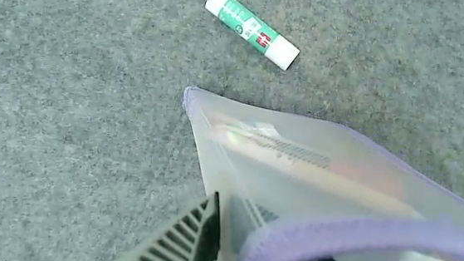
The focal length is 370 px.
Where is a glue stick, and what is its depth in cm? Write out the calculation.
Location: (221, 3)
Edges: (243, 38), (259, 18)
Size in the image = √((259 - 243)² + (38 - 18)²) = 26 px
True size ≈ 1.9 cm
Distance from the camera = focal length × true size / size in the image = 370 × 1.9 / 26 = 27.0 cm
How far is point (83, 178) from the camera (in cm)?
27.2
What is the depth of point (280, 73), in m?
0.31
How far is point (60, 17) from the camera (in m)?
0.28
